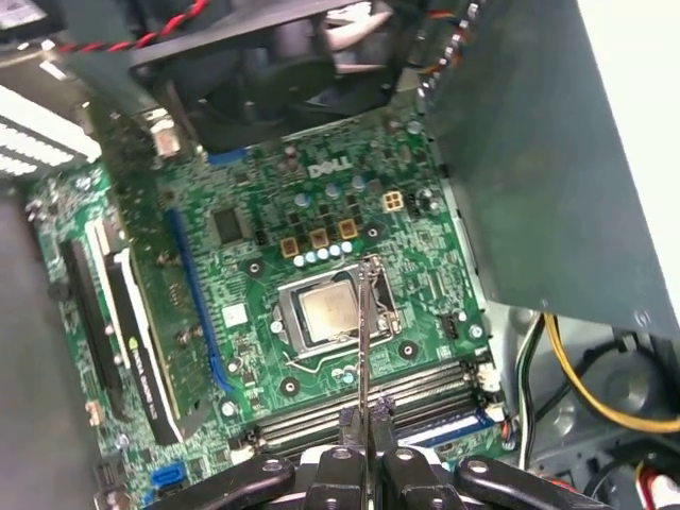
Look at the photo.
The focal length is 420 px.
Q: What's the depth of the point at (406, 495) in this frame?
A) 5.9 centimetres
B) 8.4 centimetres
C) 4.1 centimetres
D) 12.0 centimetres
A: B
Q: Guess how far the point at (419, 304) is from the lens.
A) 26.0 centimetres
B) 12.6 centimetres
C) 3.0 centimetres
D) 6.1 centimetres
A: A
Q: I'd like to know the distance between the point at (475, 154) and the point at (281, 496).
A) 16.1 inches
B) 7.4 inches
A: B
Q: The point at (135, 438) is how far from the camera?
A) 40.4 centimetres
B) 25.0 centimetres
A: B
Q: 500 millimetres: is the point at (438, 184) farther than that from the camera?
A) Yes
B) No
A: B
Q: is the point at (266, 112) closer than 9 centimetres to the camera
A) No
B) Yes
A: A
